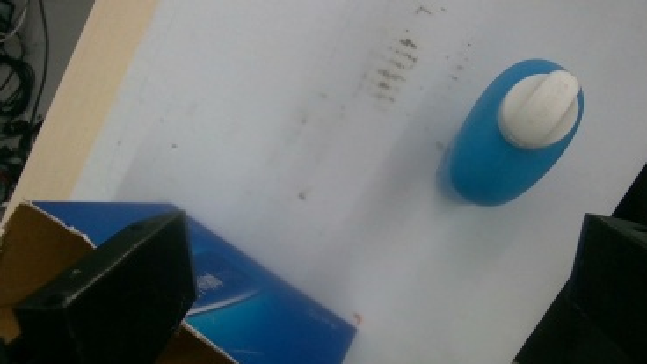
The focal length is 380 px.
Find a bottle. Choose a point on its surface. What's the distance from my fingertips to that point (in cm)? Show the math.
Where the fingertips would meet: pixel (375, 236), depth ≈ 11.4 cm
Bottle: pixel (505, 132), depth ≈ 18.3 cm
Forward = object depth - fingertip depth = 18.3 - 11.4 = 6.9 cm
Right of the fingertips ≈ 6.8 cm
Down from the fingertips ≈ -4.5 cm
Straight-line distance = √(forward² + right² + down²) = √(6.9² + 6.8² + (-4.5)²) = 10.7 cm
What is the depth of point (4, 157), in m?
1.238
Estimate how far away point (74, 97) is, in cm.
45.3
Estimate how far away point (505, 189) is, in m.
0.208
